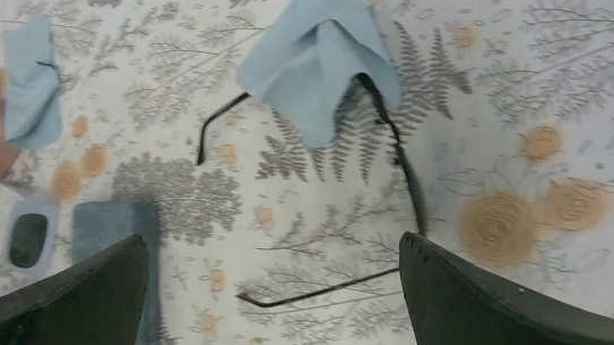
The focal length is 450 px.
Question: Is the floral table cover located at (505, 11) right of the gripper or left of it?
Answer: Right

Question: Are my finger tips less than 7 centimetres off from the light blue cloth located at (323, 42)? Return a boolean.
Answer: False

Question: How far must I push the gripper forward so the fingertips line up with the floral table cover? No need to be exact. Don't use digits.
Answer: Eighteen centimetres

